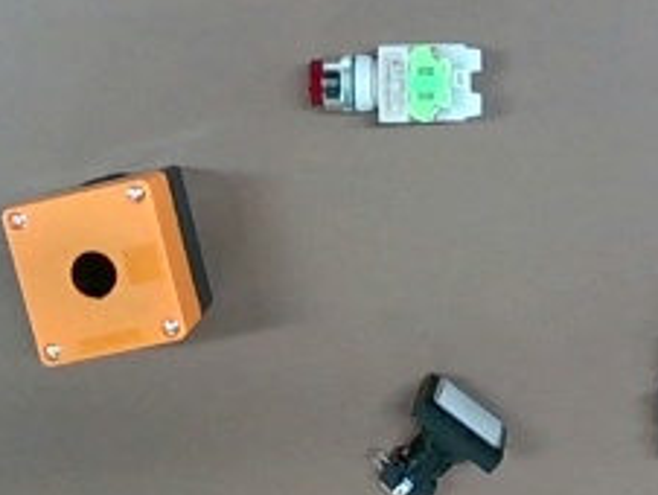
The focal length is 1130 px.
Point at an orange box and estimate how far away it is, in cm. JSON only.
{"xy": [106, 254], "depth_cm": 52.1}
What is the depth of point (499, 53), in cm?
55.7
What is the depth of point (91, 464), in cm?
59.7
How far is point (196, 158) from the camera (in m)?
0.571
